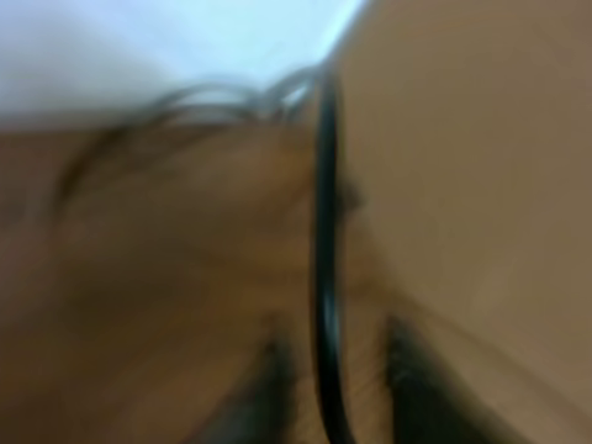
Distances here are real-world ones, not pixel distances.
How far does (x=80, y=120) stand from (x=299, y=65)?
147mm

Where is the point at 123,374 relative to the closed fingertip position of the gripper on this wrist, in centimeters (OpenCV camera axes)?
(-8.5, 3.5, 9.3)

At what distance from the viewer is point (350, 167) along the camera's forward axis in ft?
0.972

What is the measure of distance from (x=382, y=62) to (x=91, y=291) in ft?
0.711

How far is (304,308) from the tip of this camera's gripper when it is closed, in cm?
15.8

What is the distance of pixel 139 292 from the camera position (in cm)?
21.1

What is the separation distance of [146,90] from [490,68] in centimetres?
19.7

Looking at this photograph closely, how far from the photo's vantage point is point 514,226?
0.216m

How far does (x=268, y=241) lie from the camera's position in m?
0.268

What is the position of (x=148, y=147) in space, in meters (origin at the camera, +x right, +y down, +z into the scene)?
(-0.093, -0.048, 0.264)

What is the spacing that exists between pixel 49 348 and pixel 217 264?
9.0 centimetres

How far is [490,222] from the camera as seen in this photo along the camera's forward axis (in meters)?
0.227

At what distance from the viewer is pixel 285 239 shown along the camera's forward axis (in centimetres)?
27.5

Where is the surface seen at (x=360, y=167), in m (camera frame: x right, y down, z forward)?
(0.048, -0.040, 0.291)

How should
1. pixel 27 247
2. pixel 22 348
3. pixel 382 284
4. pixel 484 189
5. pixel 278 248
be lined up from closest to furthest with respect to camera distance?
pixel 22 348, pixel 27 247, pixel 484 189, pixel 278 248, pixel 382 284

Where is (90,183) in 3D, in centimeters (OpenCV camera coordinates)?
(-11.3, -2.2, 23.2)

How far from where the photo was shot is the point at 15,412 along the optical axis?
0.164 metres

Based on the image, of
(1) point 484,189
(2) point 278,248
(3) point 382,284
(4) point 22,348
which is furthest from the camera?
(3) point 382,284

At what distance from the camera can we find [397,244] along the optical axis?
0.280 metres

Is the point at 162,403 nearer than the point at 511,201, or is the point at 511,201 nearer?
the point at 162,403

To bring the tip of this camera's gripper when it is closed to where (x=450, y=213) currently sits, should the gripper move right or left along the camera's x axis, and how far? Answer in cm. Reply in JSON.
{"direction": "right", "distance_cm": 9.0}

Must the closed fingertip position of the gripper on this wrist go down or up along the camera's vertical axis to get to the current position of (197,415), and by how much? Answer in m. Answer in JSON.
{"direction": "down", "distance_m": 0.056}

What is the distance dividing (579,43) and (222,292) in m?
0.223

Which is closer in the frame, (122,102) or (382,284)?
(122,102)

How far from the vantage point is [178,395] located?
7.58 inches

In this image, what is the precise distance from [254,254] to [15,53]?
0.504ft

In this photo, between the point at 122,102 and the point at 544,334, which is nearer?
the point at 544,334
